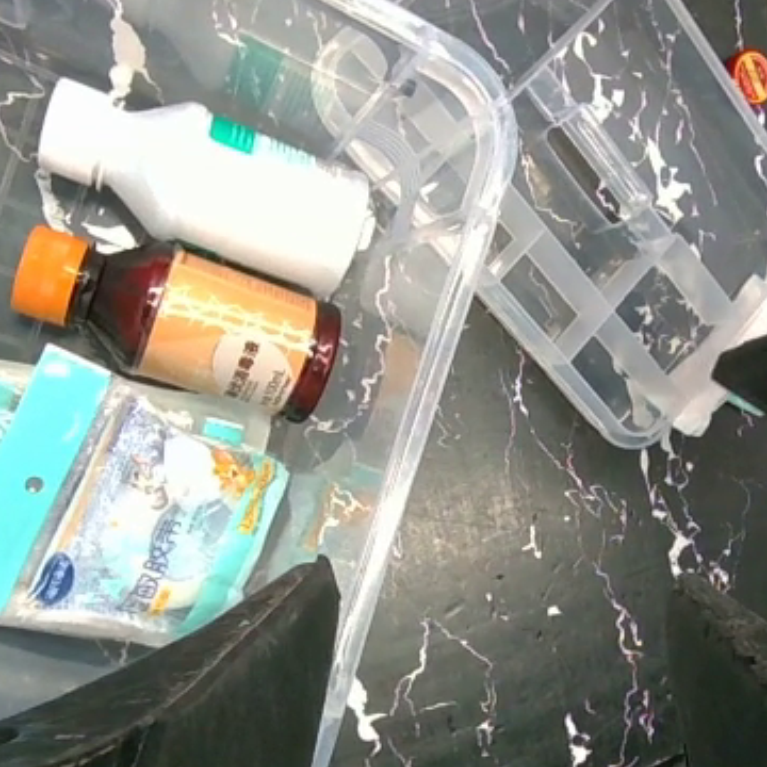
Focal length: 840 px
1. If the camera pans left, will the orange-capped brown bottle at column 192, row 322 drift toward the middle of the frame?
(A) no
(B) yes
(B) yes
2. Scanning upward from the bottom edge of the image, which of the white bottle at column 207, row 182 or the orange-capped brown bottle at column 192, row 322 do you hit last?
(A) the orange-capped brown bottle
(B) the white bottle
(B) the white bottle
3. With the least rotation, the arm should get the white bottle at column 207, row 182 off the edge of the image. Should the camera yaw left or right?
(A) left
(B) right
(B) right
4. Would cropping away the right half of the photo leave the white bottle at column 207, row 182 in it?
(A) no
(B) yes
(B) yes
